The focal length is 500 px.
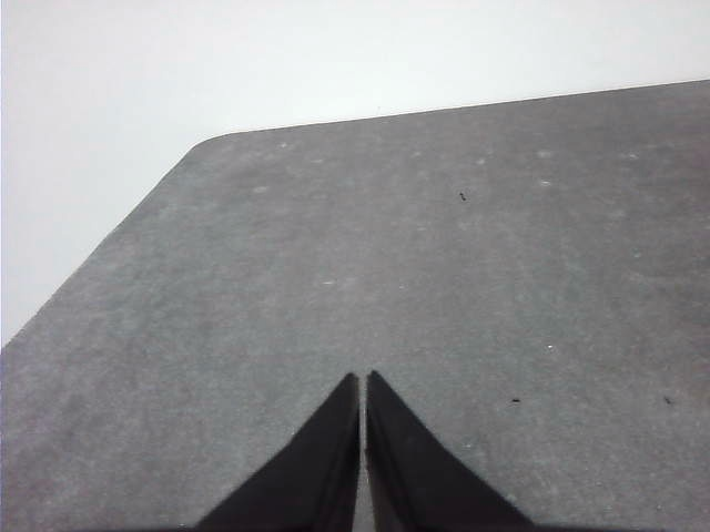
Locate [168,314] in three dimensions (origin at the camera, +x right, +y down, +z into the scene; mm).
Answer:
(-144, 35, 373)

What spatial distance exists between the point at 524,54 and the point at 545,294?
455mm

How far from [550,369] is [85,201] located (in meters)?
0.763

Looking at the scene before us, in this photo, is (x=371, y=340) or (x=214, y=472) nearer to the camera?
(x=214, y=472)

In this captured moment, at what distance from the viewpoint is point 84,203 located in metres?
0.797

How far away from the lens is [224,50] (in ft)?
2.223

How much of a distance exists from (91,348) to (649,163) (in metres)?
0.499

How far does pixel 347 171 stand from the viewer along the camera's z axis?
1.843 feet

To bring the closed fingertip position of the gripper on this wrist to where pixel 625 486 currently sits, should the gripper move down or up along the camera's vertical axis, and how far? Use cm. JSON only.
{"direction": "down", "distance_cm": 6.5}

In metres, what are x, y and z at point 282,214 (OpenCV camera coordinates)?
(-0.079, -0.051, 0.489)

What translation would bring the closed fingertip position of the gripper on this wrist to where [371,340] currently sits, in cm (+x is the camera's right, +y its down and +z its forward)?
(0.4, 1.7, 19.5)

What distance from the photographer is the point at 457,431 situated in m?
0.252

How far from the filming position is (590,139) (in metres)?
0.545

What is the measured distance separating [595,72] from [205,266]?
571 mm

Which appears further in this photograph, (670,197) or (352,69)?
(352,69)

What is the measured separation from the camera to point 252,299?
374 millimetres

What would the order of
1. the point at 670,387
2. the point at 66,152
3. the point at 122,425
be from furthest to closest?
the point at 66,152, the point at 122,425, the point at 670,387

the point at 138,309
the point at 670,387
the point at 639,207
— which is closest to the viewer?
the point at 670,387

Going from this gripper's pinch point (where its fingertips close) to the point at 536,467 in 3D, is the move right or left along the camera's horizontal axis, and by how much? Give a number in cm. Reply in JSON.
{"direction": "right", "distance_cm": 7.8}

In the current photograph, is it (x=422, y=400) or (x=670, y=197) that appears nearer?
(x=422, y=400)

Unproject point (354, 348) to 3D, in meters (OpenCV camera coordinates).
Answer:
(-0.006, 0.051, 0.314)

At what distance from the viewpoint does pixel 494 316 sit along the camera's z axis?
1.058 feet

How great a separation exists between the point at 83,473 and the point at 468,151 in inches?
18.27

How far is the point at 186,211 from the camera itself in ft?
1.718

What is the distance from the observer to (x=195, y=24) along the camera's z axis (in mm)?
662

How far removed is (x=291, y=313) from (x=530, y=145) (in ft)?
1.142

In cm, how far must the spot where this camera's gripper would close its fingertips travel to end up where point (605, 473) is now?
15.9
